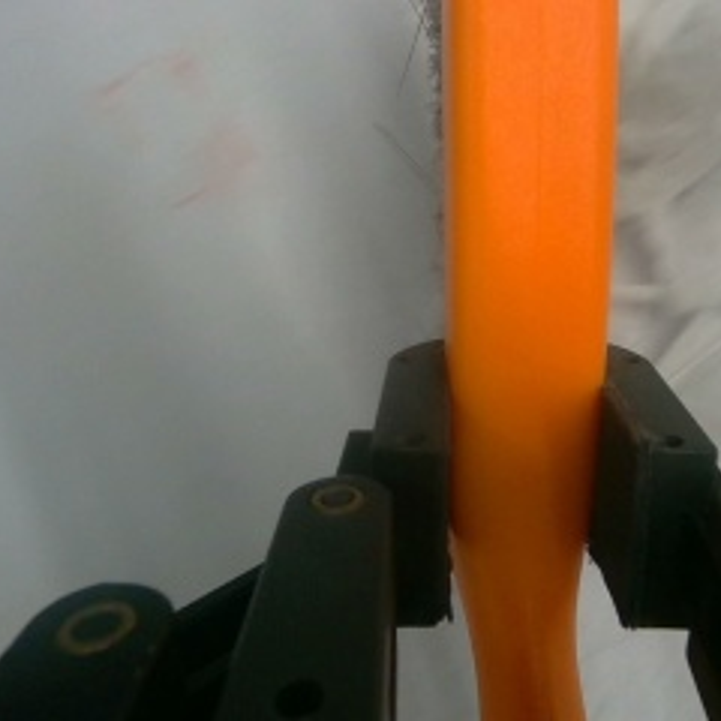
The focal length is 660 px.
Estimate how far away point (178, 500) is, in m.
0.161
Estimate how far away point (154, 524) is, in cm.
16.0
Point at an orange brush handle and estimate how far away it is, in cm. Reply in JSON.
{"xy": [530, 49], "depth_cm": 8.0}
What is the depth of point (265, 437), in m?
0.164
